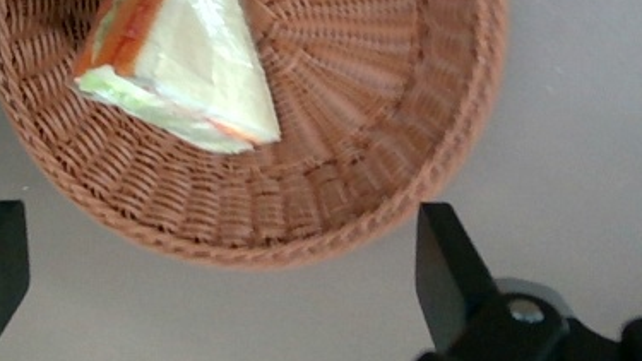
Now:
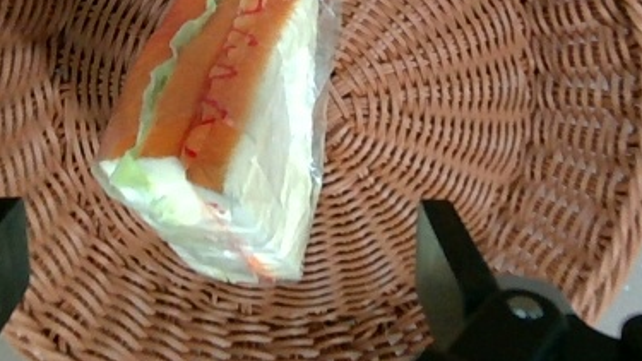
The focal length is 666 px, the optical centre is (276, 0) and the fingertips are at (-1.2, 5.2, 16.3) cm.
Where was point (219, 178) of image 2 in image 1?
[131, 68]
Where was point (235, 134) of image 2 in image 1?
[140, 42]
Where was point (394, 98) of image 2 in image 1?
out of view
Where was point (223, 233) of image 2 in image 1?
[174, 107]
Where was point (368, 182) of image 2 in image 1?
[307, 58]
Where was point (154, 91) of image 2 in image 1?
[102, 31]
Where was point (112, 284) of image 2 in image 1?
[157, 173]
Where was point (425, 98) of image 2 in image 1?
out of view
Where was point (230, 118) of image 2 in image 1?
[138, 34]
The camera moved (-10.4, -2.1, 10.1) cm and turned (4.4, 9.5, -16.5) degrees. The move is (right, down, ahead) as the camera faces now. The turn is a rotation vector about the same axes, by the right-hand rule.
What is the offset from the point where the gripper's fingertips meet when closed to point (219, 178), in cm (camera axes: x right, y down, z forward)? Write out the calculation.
In image 1: (131, 68)
Lens distortion: small
With the camera's turn undone = (131, 68) rotated by (-4.4, -9.5, 16.5) degrees = (-13, 61)
Shift in x = -13 − 219 = -232 px
Pixels from centre = -13 − 276 = -289 px
Depth = (focal length × move right − pixels from centre × move ahead) ÷ shift = (666 × (-10.4) − (-289) × 10.1) ÷ (-232) = (-6926.4 − (-2918.9)) ÷ (-232) = -4007.5 ÷ (-232) = 17.3 cm
Right of the camera = (x − centre x) × depth ÷ focal length = (219 − 276) × 17.3 ÷ 666 = -1.5 cm
Down from the camera = (y − centre y) × depth ÷ focal length = (178 − 0) × 17.3 ÷ 666 = 4.6 cm
From the fingertips = (right, down, depth) − fingertips = (-1.5, 4.6, 17.3) − (-1.2, 5.2, 16.3) = (-0.3, -0.6, 1.0) cm
Would the fingertips close on that exact spot? maybe
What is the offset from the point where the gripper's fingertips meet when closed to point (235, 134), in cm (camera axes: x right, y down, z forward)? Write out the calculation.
In image 1: (140, 42)
Lens distortion: small
With the camera's turn undone = (140, 42) rotated by (-4.4, -9.5, 16.5) degrees = (6, 37)
Shift in x = 6 − 235 = -229 px
Pixels from centre = 6 − 276 = -270 px
Depth = (focal length × move right − pixels from centre × move ahead) ÷ shift = (666 × (-10.4) − (-270) × 10.1) ÷ (-229) = (-6926.4 − (-2727)) ÷ (-229) = -4199.4 ÷ (-229) = 18.3 cm
Right of the camera = (x − centre x) × depth ÷ focal length = (235 − 276) × 18.3 ÷ 666 = -1.1 cm
Down from the camera = (y − centre y) × depth ÷ focal length = (134 − 0) × 18.3 ÷ 666 = 3.7 cm
From the fingertips = (right, down, depth) − fingertips = (-1.1, 3.7, 18.3) − (-1.2, 5.2, 16.3) = (0.1, -1.5, 2.0) cm
Would the fingertips close on that exact spot? no
